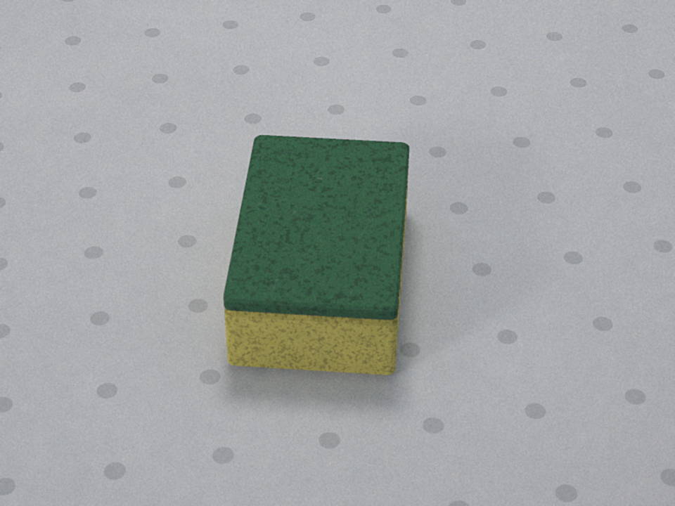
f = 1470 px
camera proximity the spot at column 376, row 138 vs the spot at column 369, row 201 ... spot at column 369, row 201
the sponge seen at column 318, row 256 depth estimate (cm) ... 51.7
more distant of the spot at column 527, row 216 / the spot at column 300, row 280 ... spot at column 527, row 216
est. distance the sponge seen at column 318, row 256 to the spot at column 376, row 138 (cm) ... 11.8
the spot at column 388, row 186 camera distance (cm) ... 54.5
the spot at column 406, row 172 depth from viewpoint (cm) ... 55.2
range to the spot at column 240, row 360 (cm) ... 52.1
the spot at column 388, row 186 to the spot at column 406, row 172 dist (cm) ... 1.1
